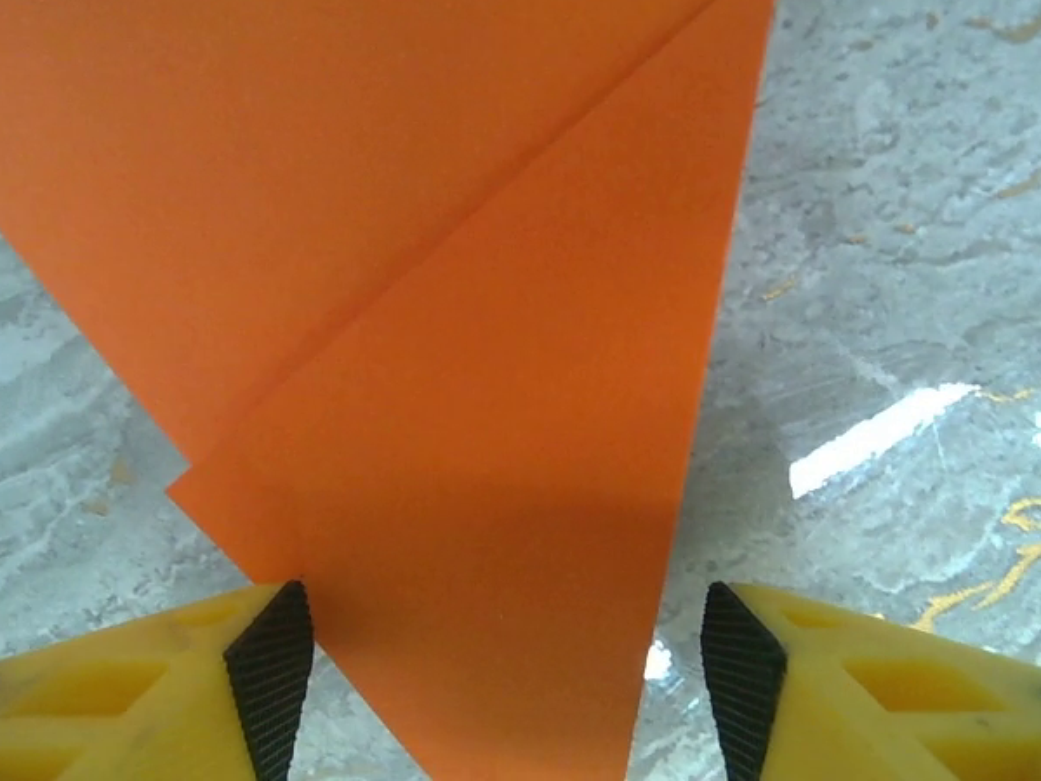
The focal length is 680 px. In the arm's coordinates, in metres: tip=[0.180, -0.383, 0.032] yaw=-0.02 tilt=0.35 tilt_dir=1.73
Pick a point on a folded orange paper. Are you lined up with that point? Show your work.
Folded orange paper: pixel (454, 294)
Where the gripper would land: (512, 576)
Offset right in the image ≈ -0.009 m
Offset up in the image ≈ 0.044 m
Image right, in the arm's axes = (cos(yaw), sin(yaw)) = (cos(-0.02), sin(-0.02)) = (1.000, -0.020)
Image up, in the arm's axes = (-sin(yaw), cos(yaw)) = (0.020, 1.000)
Move = offset right * image right + offset up * image up = -0.009 * (1.000, -0.020) + 0.044 * (0.020, 1.000) = (-0.008, 0.044) m
New position = tip + move = (0.180, -0.383) + (-0.008, 0.044) = (0.172, -0.339) m
Distance to move = sqrt((-0.008)^2 + 0.044^2) = 0.045 m
Lined up (within 0.02 m)? 0.045 >= 0.02, so no
